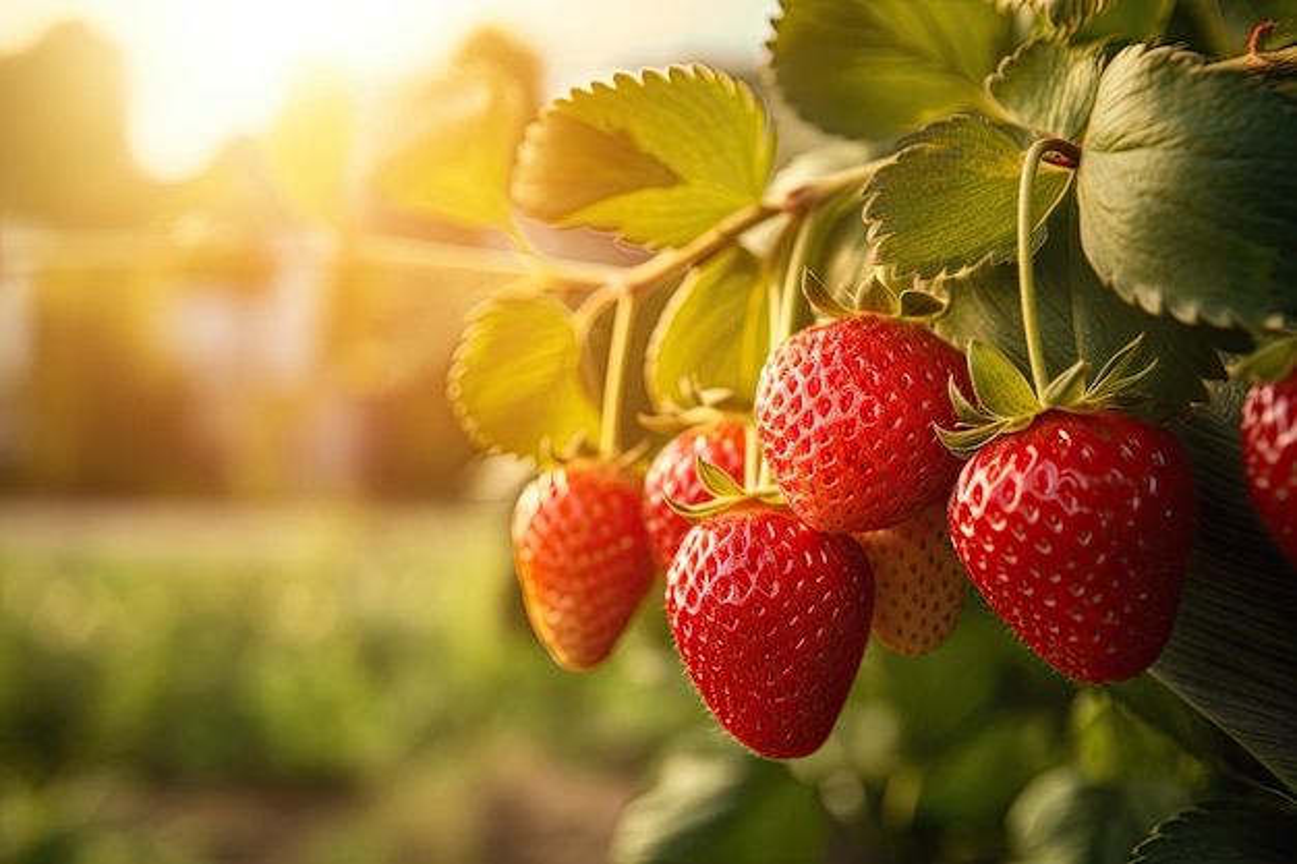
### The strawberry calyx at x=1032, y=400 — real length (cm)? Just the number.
3

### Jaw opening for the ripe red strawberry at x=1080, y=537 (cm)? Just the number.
3

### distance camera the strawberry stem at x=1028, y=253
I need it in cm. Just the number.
29

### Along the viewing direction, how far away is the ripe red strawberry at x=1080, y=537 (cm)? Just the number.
29

